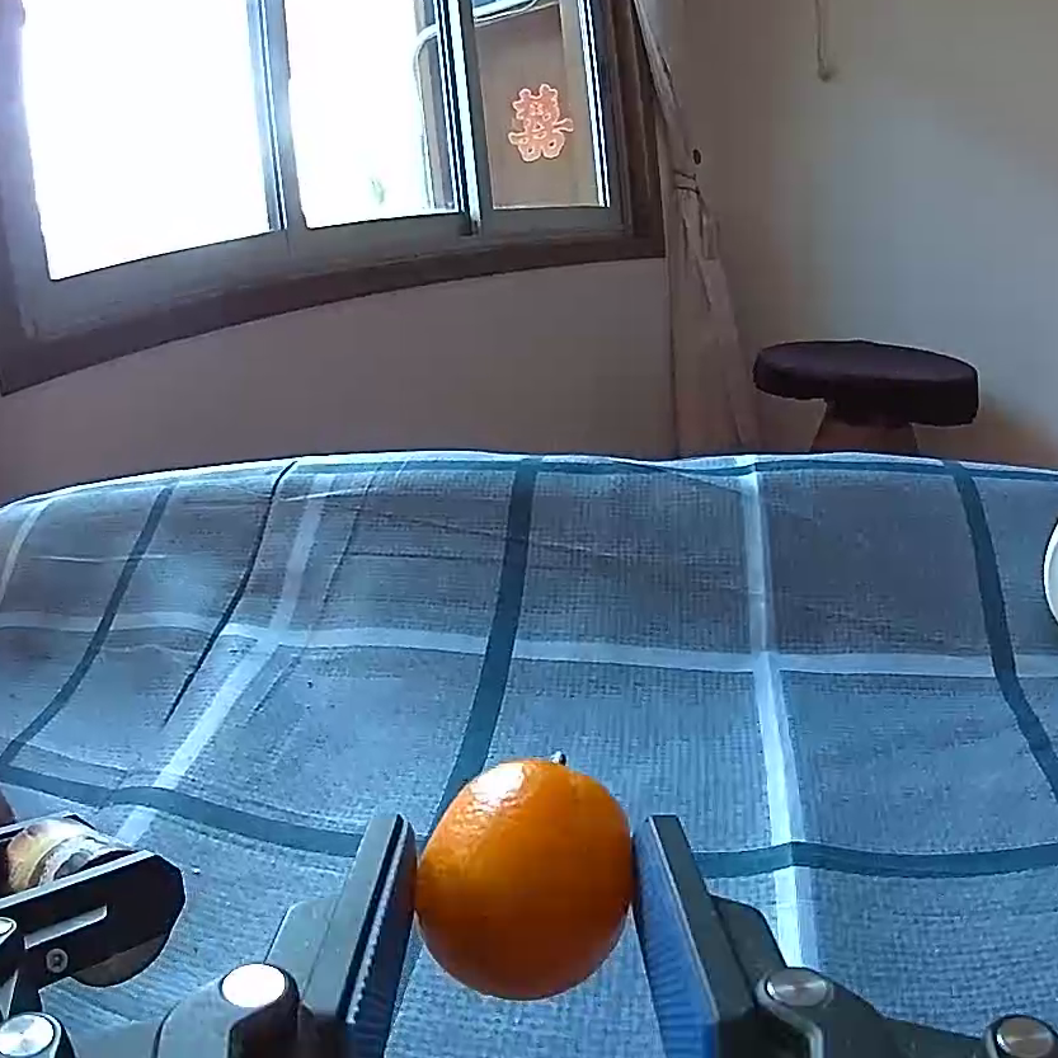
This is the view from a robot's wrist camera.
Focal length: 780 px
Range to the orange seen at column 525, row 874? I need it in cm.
I'd estimate 11.0cm.

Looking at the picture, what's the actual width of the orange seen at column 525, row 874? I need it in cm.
About 3.3cm.

